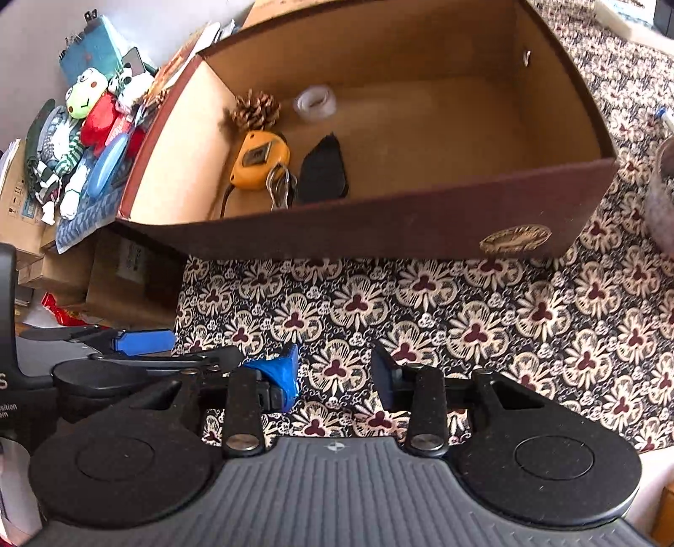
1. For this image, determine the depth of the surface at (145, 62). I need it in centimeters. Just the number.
55.9
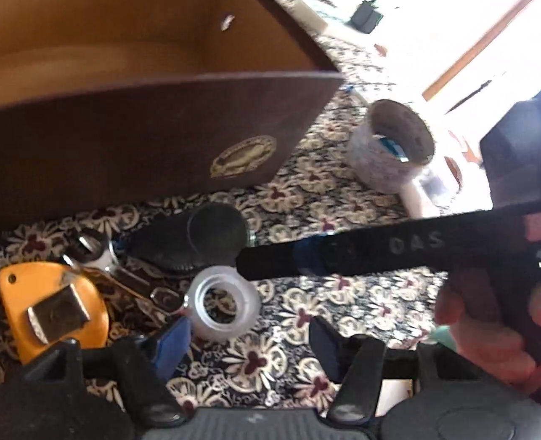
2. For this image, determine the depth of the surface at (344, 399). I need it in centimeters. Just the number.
6.2
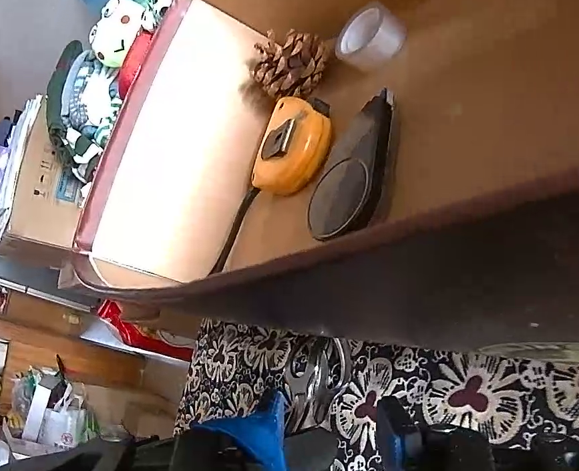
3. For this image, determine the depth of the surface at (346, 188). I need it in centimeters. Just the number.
24.1
